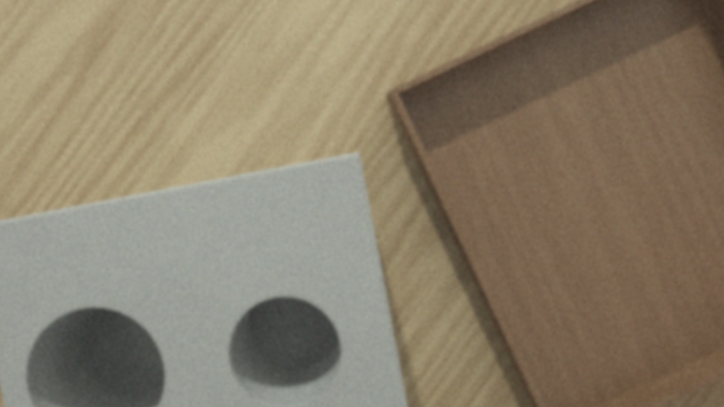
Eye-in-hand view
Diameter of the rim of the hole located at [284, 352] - 24 mm
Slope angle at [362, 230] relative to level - 0 deg
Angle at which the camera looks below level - 87 deg
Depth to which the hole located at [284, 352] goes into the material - 27 mm
